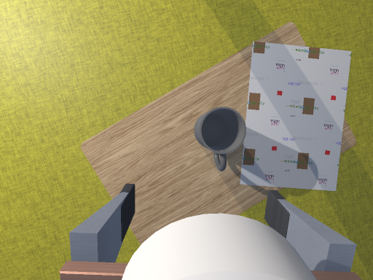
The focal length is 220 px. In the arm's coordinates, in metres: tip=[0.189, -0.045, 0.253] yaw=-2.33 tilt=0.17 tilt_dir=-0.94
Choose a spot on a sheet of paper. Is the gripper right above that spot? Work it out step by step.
Sheet of paper: at (294, 116)
Going straight down, the gripper lands at: (184, 152)
Gap right in the picture ≈ 0.227 m
Gap up in the picture ≈ 0.087 m
Picture right, in the arm's axes = (cos(yaw), sin(yaw)) = (cos(-2.33), sin(-2.33)) = (-0.688, -0.725)
Picture up, in the arm's axes = (-sin(yaw), cos(yaw)) = (0.725, -0.688)
Move = gap right × picture right + gap up × picture up = 0.227 × (-0.688, -0.725) + 0.087 × (0.725, -0.688) = (-0.093, -0.224) m
Goal = tip + move = (0.189, -0.045) + (-0.093, -0.224) = (0.096, -0.269) m
Length of the move = √((-0.093)² + (-0.224)²) = 0.243 m
Lined up (within 0.02 m)? 0.243 ≥ 0.02, so no
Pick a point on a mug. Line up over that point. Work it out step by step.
Mug: at (220, 133)
Going straight down, the gripper lands at: (184, 152)
Gap right in the picture ≈ 0.073 m
Gap up in the picture ≈ 0.044 m
Picture right, in the arm's axes = (cos(yaw), sin(yaw)) = (cos(-2.33), sin(-2.33)) = (-0.688, -0.725)
Picture up, in the arm's axes = (-sin(yaw), cos(yaw)) = (0.725, -0.688)
Move = gap right × picture right + gap up × picture up = 0.073 × (-0.688, -0.725) + 0.044 × (0.725, -0.688) = (-0.018, -0.083) m
Goal = tip + move = (0.189, -0.045) + (-0.018, -0.083) = (0.171, -0.128) m
Length of the move = √((-0.018)² + (-0.083)²) = 0.085 m
Lined up already (within 0.02 m)? 0.085 ≥ 0.02, so no
